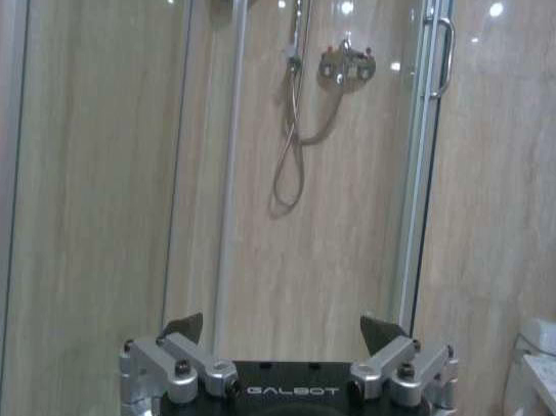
**The spot at pixel (485, 341) is how far from the camera?**
4 ft from the camera.

**The spot at pixel (298, 253) is how far from the camera?**
4 ft from the camera.

**The spot at pixel (239, 53) is how far from the camera?**
5 ft from the camera.

**The spot at pixel (382, 234) is how far from the camera?**
4 ft from the camera.

